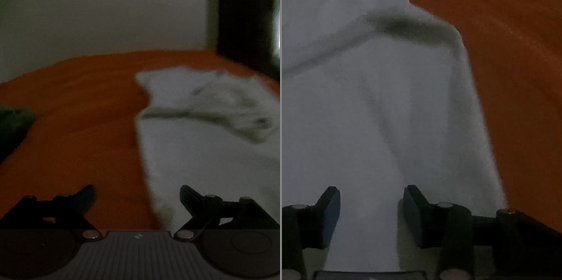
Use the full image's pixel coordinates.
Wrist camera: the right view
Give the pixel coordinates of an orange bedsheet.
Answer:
[546,67]

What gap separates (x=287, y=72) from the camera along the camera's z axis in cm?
25.8

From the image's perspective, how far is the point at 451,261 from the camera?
6.5 centimetres

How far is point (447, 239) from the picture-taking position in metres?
0.078

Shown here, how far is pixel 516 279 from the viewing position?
5.6 cm
